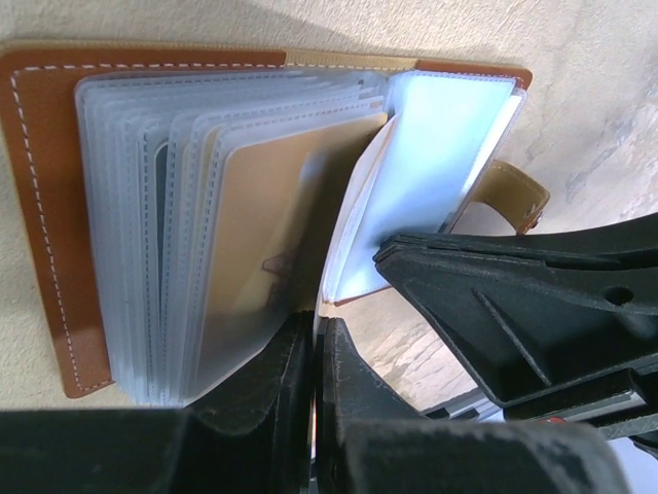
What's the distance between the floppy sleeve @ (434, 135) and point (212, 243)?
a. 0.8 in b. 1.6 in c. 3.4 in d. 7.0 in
c. 3.4 in
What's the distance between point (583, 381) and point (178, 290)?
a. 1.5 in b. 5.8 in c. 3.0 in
b. 5.8 in
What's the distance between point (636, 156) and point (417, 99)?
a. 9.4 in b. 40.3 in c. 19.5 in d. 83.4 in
a. 9.4 in
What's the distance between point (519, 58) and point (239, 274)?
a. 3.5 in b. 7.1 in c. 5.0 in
c. 5.0 in
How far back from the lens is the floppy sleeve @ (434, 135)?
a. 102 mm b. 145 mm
b. 145 mm
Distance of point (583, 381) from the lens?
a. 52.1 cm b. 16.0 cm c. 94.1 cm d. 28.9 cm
b. 16.0 cm
